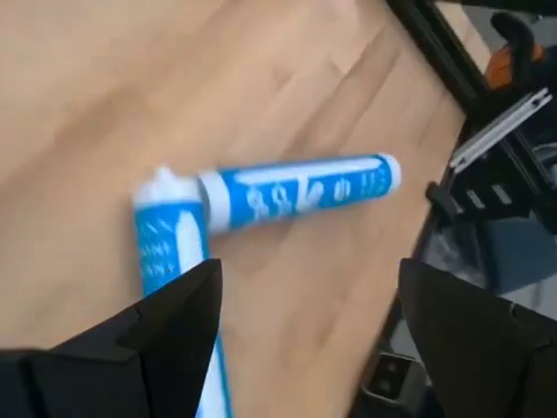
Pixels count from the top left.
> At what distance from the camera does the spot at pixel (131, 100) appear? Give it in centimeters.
29.1
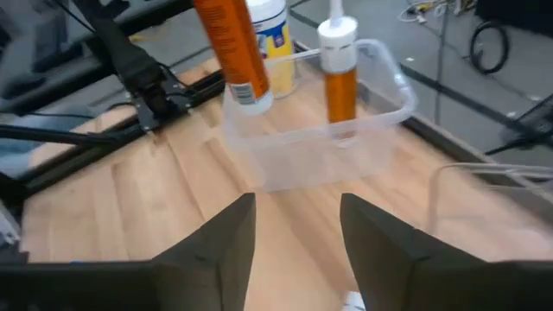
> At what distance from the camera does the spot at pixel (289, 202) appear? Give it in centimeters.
46.3
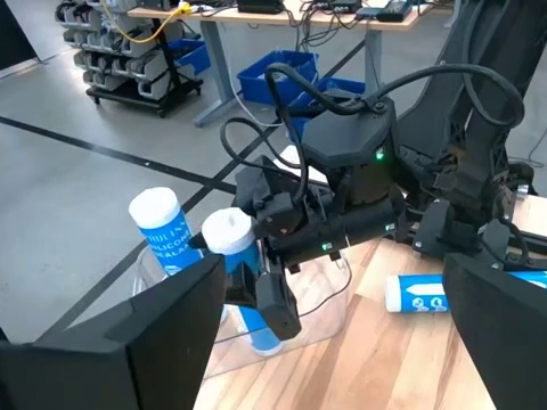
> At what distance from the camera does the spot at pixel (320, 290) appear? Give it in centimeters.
53.0
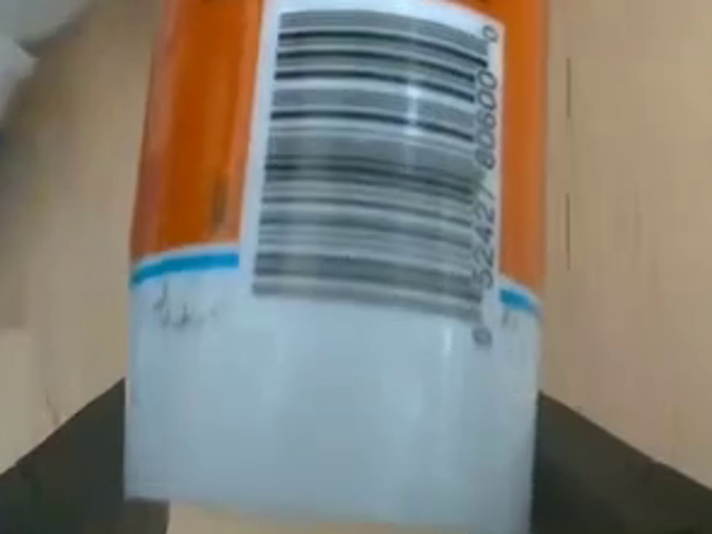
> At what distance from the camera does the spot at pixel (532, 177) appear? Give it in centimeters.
7.9
